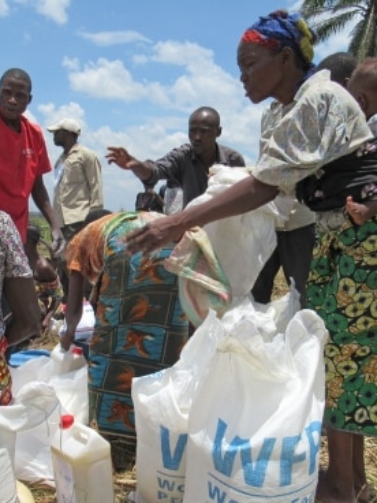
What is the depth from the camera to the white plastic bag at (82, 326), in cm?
346.1
